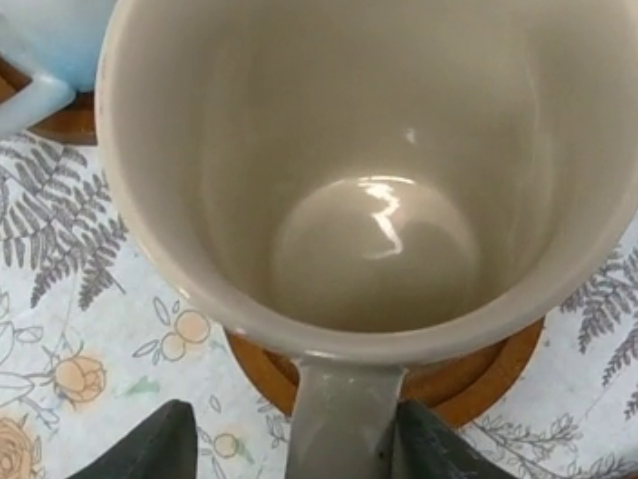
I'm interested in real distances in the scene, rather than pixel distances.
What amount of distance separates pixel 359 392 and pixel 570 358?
0.156 metres

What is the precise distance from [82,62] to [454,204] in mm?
141

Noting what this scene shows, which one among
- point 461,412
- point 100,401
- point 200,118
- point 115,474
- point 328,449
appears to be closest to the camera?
point 115,474

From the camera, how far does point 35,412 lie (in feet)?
0.881

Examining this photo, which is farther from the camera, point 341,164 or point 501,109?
point 341,164

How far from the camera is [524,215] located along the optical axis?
0.532 ft

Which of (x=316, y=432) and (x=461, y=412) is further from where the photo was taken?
(x=461, y=412)

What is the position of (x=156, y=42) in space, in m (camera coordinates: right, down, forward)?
(-0.028, -0.034, 0.140)

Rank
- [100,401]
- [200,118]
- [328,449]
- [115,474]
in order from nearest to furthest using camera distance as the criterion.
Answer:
[115,474] → [328,449] → [200,118] → [100,401]

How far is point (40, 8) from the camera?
229mm

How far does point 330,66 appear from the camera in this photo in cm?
16.9

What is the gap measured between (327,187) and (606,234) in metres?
0.080

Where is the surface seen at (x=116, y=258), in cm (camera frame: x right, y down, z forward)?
(-7.3, 0.7, 28.3)

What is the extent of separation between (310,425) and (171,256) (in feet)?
0.117

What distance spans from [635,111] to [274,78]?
7.2 cm

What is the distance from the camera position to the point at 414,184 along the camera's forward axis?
0.184 m

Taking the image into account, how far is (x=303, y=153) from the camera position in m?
0.179

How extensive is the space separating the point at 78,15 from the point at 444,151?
0.410ft

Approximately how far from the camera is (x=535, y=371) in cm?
26.0

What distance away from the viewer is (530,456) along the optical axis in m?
0.252

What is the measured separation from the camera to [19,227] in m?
0.290

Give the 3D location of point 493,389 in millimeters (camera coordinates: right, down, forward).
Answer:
(56, 48, 248)

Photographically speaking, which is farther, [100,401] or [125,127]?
[100,401]
